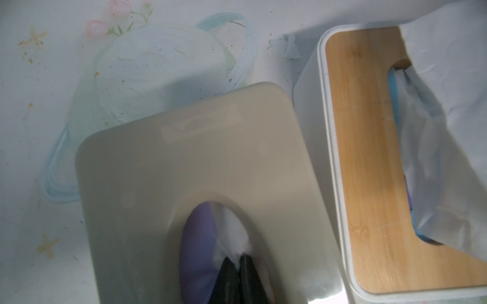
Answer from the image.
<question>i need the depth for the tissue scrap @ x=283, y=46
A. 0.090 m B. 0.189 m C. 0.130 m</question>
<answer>B.</answer>
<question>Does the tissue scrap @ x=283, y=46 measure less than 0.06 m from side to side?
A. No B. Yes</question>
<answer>B.</answer>
